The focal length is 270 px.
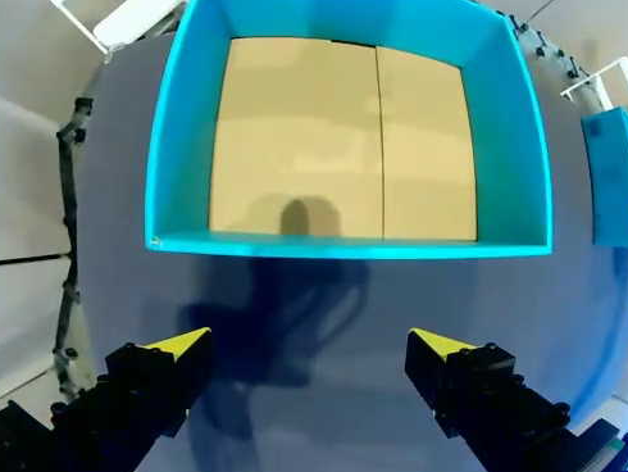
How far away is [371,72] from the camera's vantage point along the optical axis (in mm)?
320

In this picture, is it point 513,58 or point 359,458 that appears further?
point 359,458

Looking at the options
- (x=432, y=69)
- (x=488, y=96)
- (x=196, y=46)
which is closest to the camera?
(x=196, y=46)

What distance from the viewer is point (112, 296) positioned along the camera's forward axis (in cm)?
30.8

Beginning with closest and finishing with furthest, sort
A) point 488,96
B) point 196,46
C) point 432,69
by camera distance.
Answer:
point 196,46
point 488,96
point 432,69

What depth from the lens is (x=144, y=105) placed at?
30.5 centimetres

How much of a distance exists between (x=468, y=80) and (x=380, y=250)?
1.109 ft

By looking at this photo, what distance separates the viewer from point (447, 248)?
0.629 ft

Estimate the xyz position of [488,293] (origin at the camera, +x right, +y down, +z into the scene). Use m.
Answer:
(0.265, 0.088, 0.343)

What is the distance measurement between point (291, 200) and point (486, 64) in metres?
0.336

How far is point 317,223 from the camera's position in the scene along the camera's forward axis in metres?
0.321

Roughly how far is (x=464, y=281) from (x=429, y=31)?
0.355 meters

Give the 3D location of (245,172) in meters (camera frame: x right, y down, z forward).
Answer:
(-0.083, -0.076, 0.314)

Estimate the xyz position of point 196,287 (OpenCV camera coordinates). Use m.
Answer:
(-0.148, 0.066, 0.316)

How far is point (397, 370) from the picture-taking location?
336 mm

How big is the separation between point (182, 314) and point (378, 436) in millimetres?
351

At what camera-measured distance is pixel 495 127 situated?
277 mm

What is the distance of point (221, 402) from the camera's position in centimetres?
32.2

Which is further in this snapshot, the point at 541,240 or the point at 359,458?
the point at 359,458

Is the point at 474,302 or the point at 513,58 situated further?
the point at 474,302

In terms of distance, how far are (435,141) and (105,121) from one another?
1.617 ft

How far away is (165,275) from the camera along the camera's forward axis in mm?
313

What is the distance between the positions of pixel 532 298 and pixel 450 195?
258mm
